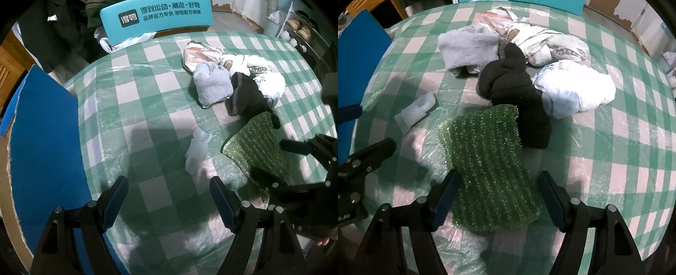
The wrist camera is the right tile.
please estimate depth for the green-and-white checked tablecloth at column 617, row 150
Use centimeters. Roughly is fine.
~13 cm

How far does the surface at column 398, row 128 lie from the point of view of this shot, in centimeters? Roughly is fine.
~12 cm

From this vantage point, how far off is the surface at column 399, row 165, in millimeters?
~116 mm

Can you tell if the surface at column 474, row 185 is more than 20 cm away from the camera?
nope

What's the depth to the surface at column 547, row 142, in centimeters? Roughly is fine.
~12 cm

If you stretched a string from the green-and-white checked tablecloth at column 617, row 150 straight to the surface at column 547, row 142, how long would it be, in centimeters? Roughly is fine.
~10 cm

